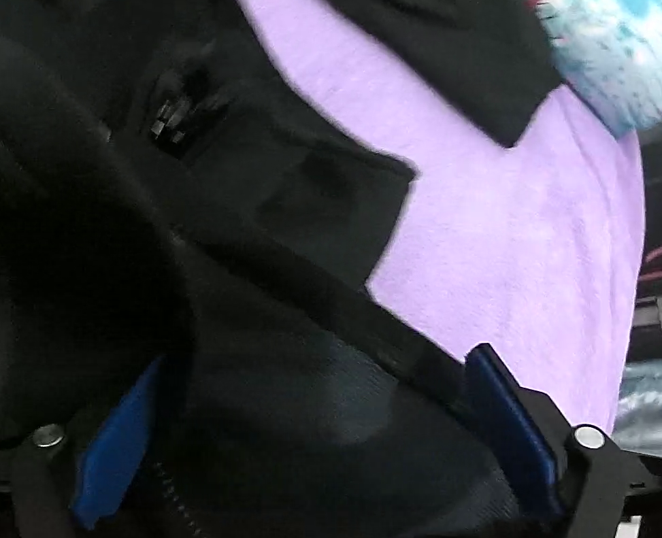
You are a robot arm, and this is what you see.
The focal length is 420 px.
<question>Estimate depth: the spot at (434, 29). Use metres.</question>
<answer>Approximately 0.294 m.</answer>
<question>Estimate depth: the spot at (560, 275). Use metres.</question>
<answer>Approximately 0.306 m.</answer>
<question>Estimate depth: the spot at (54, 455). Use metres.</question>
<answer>Approximately 0.056 m.</answer>
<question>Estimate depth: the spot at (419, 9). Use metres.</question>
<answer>Approximately 0.286 m.</answer>
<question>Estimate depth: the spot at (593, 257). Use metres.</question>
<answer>Approximately 0.343 m.</answer>
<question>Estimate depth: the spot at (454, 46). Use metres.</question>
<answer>Approximately 0.304 m.</answer>
